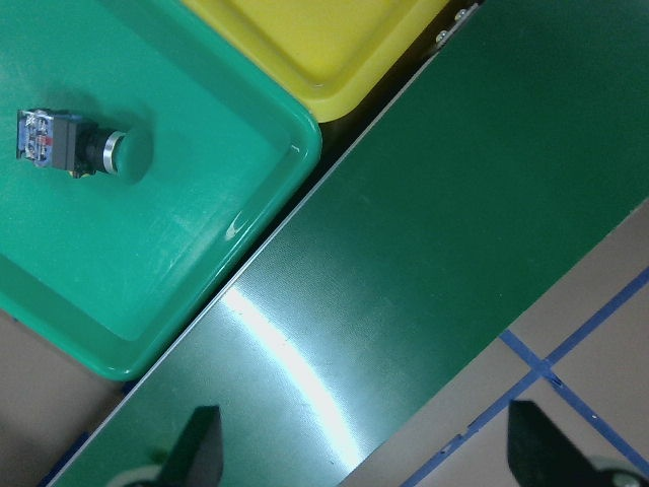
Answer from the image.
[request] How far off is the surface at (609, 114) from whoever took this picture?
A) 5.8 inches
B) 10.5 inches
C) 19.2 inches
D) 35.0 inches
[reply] B)
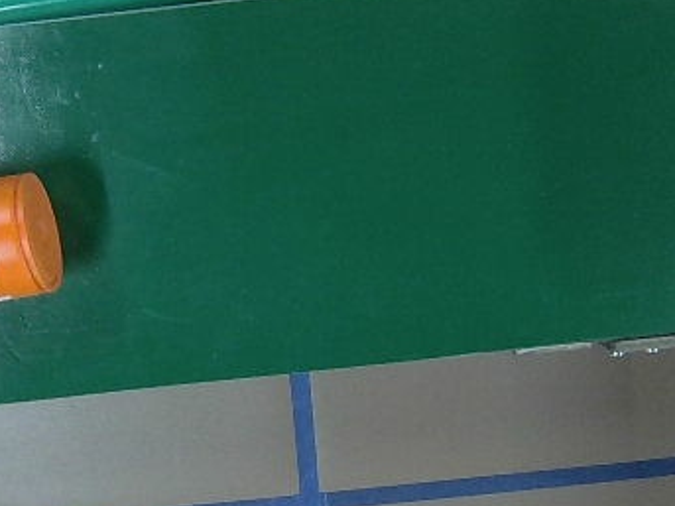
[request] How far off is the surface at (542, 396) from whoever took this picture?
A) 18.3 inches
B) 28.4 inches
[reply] A)
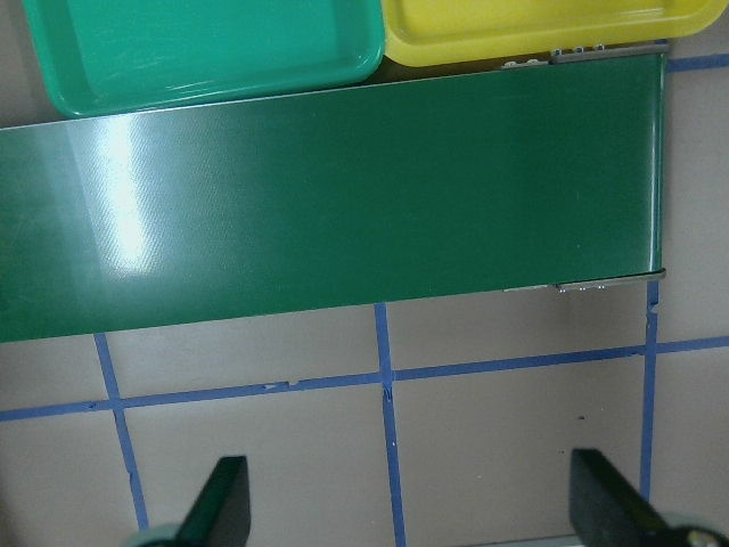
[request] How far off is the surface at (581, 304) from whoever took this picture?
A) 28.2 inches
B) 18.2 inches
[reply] B)
